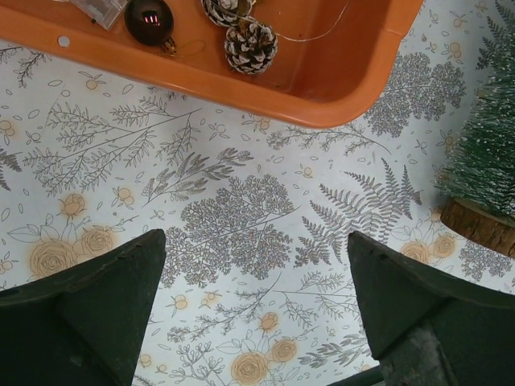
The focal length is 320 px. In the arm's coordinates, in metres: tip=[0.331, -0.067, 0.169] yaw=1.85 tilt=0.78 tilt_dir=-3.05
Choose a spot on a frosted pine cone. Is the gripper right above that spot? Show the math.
Frosted pine cone: at (251, 40)
Going straight down, the gripper lands at: (226, 199)
Offset right in the picture ~ 0.014 m
Offset up in the picture ~ 0.127 m
Picture right, in the arm's axes = (cos(yaw), sin(yaw)) = (cos(1.85), sin(1.85)) = (-0.276, 0.961)
Picture up, in the arm's axes = (-sin(yaw), cos(yaw)) = (-0.961, -0.276)
Move = offset right * picture right + offset up * picture up = 0.014 * (-0.276, 0.961) + 0.127 * (-0.961, -0.276) = (-0.126, -0.022) m
Target = tip + move = (0.331, -0.067) + (-0.126, -0.022) = (0.205, -0.089) m
Distance to move = sqrt((-0.126)**2 + (-0.022)**2) = 0.128 m
Lined up (within 0.02 m)? 0.128 >= 0.02, so no
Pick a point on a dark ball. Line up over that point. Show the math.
Dark ball: at (149, 18)
Going straight down, the gripper lands at: (226, 199)
Offset right in the picture ~ -0.063 m
Offset up in the picture ~ 0.144 m
Picture right, in the arm's axes = (cos(yaw), sin(yaw)) = (cos(1.85), sin(1.85)) = (-0.276, 0.961)
Picture up, in the arm's axes = (-sin(yaw), cos(yaw)) = (-0.961, -0.276)
Move = offset right * picture right + offset up * picture up = -0.063 * (-0.276, 0.961) + 0.144 * (-0.961, -0.276) = (-0.121, -0.100) m
Target = tip + move = (0.331, -0.067) + (-0.121, -0.100) = (0.210, -0.167) m
Distance to move = sqrt((-0.121)**2 + (-0.100)**2) = 0.157 m
Lined up already (within 0.02 m)? 0.157 >= 0.02, so no
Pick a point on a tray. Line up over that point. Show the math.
Tray: at (323, 82)
Going straight down, the gripper lands at: (226, 199)
Offset right in the picture ~ 0.071 m
Offset up in the picture ~ 0.100 m
Picture right, in the arm's axes = (cos(yaw), sin(yaw)) = (cos(1.85), sin(1.85)) = (-0.276, 0.961)
Picture up, in the arm's axes = (-sin(yaw), cos(yaw)) = (-0.961, -0.276)
Move = offset right * picture right + offset up * picture up = 0.071 * (-0.276, 0.961) + 0.100 * (-0.961, -0.276) = (-0.116, 0.041) m
Target = tip + move = (0.331, -0.067) + (-0.116, 0.041) = (0.215, -0.026) m
Distance to move = sqrt((-0.116)**2 + 0.041**2) = 0.123 m
Lined up already (within 0.02 m)? 0.123 >= 0.02, so no
